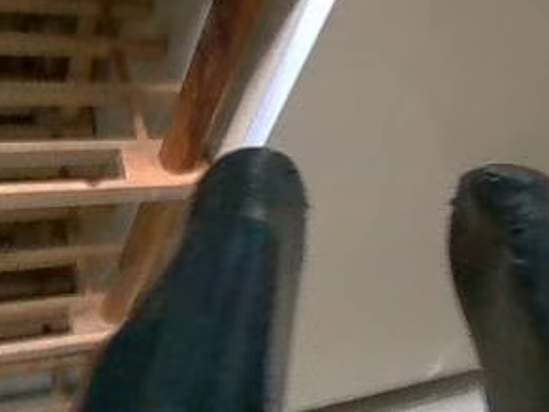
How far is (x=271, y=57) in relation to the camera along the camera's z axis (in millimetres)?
393

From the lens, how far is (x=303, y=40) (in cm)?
37.1

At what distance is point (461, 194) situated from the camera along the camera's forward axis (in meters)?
0.095

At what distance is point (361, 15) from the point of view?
0.361m

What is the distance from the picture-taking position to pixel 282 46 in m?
0.382

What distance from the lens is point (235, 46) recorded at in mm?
391

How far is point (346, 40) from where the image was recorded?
0.372 metres

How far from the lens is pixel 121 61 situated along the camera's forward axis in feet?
1.752

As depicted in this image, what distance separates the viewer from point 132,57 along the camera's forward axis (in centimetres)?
52.4
